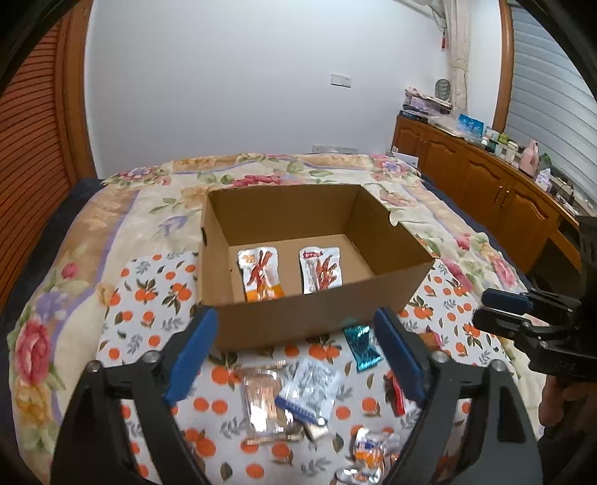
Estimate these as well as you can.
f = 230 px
Prompt: In this image, which is closer: the surface at <369, 294> or the surface at <483, 256>?
Response: The surface at <369, 294>

Prompt: Estimate depth: the surface at <365, 145>. [centimeters]
Response: 183.1cm

Prompt: Give me the direct distance from the surface at <369, 294> to the surface at <336, 158>. [centimeters]
Response: 83.2cm

Prompt: What's the camera depth reading for the surface at <253, 126>? [centimeters]
Response: 150.8cm

